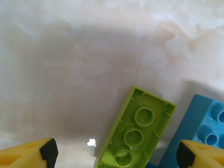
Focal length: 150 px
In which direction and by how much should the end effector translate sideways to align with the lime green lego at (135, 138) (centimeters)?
1.3 cm right, approximately.
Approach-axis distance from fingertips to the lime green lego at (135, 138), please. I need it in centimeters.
Estimated 1.1 cm.
